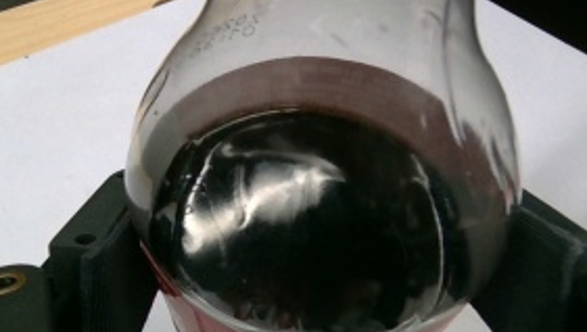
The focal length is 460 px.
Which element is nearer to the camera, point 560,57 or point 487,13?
point 560,57

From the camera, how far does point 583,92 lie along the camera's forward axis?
39.0 centimetres

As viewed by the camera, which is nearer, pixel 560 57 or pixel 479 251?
pixel 479 251

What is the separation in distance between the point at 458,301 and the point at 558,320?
19mm

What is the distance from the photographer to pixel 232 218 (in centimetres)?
6.6

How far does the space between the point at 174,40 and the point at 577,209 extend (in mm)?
318

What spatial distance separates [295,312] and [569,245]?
0.151 ft

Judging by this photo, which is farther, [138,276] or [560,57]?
[560,57]

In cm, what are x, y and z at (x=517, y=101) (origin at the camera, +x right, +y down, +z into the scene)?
(17.6, -5.1, 36.9)

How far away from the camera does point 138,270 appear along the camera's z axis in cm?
8.5

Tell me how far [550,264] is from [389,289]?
0.031m

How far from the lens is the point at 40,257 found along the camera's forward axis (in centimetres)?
23.5

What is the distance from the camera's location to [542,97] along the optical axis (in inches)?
14.97

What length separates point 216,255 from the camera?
6.6 centimetres

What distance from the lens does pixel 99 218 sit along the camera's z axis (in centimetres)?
8.1

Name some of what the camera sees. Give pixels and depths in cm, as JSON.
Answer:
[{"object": "cola bottle", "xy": [320, 222], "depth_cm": 6.5}]

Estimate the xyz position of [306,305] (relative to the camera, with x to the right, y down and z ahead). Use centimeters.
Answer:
(0.2, 2.1, 6.5)

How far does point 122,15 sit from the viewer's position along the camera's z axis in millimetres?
408
